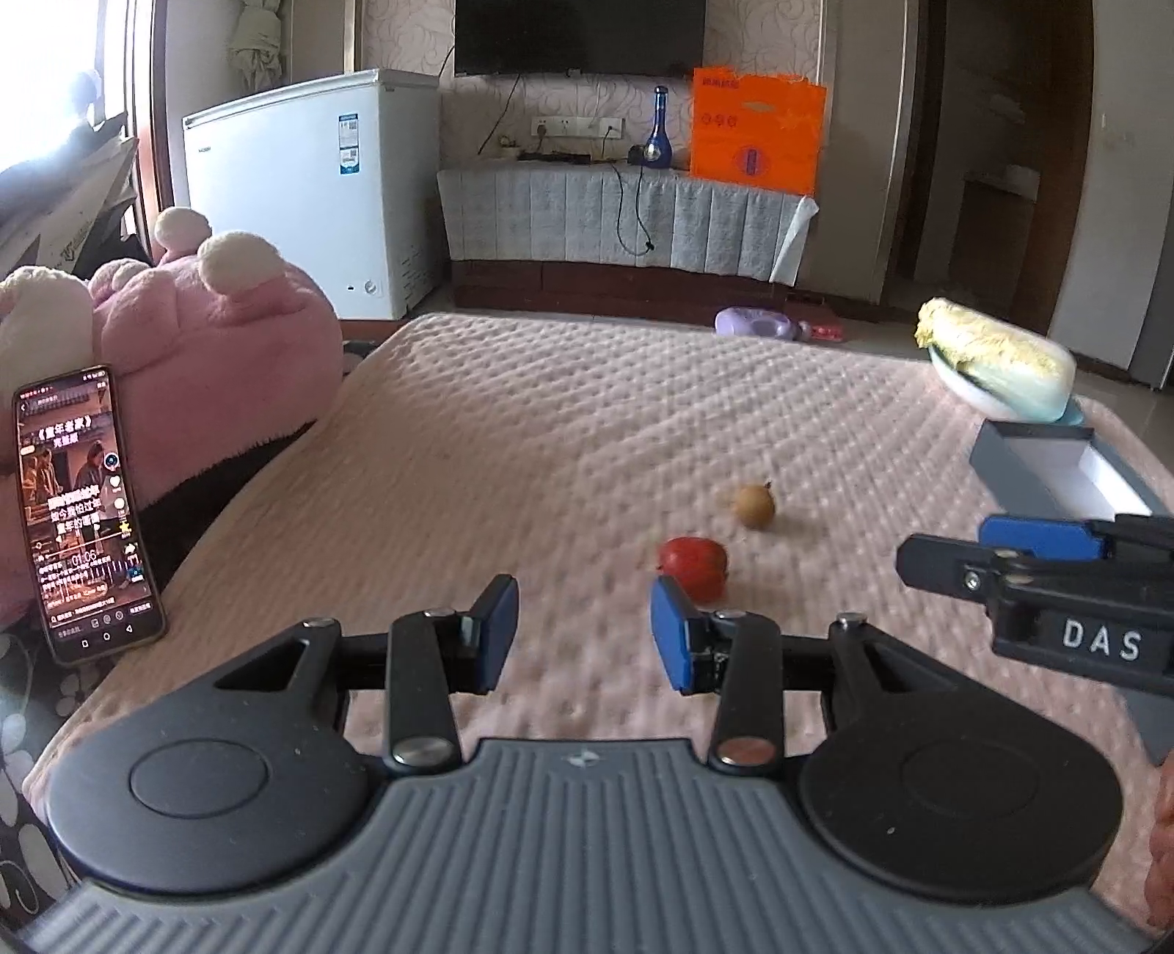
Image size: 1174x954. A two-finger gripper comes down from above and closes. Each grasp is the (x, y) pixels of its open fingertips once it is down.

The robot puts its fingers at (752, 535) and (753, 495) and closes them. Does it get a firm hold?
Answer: Yes

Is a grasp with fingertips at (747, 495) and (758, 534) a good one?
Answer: Yes

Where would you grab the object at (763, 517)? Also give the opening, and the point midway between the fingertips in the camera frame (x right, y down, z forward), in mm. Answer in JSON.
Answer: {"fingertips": [[712, 501], [792, 526]], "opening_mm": 51, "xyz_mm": [99, 32, 314]}

